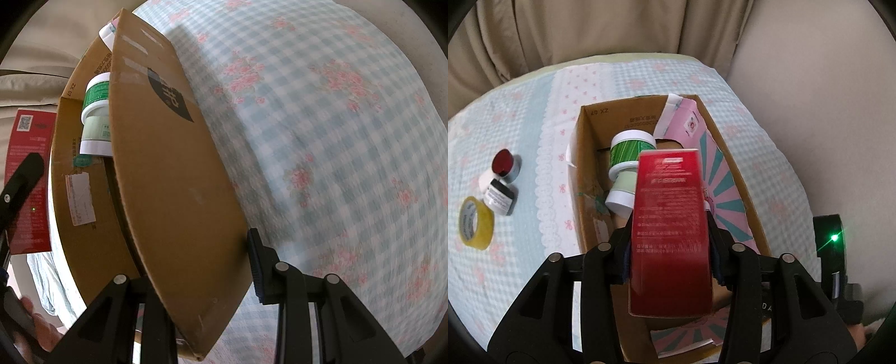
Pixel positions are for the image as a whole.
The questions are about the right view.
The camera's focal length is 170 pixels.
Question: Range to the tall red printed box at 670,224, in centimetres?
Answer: Around 8.8 cm

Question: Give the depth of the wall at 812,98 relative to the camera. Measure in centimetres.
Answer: Around 33.3 cm

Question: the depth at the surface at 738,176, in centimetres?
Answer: Around 19.4 cm

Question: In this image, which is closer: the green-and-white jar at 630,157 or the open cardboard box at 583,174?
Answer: The open cardboard box

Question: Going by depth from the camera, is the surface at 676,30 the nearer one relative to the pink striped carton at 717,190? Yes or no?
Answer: No

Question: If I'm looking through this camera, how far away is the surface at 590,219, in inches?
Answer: Around 6.2 in

